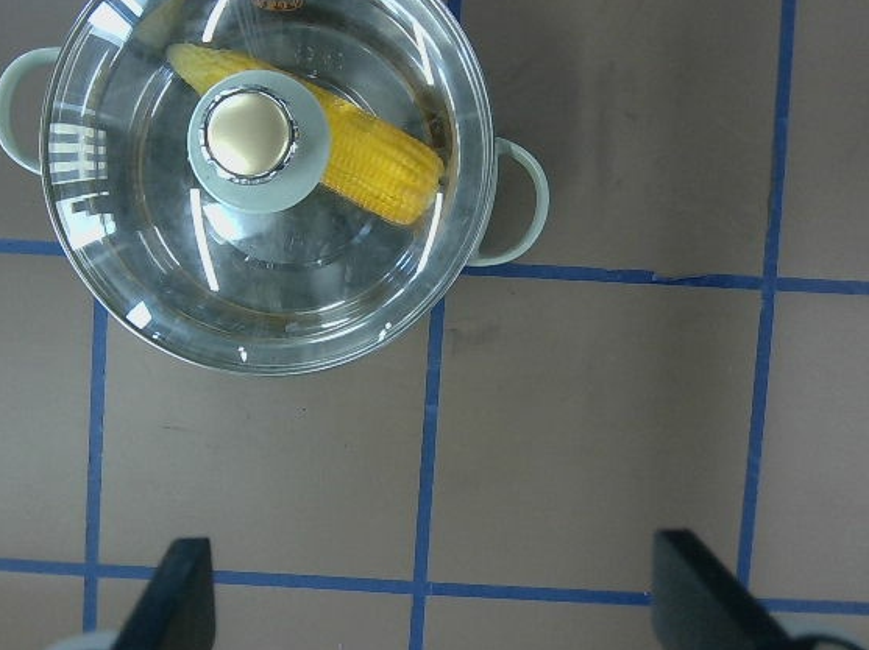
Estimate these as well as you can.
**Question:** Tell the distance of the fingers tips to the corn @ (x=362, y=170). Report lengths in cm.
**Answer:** 28.9 cm

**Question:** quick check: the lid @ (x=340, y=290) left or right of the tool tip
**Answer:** Left

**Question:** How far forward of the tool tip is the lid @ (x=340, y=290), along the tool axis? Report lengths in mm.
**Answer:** 285 mm

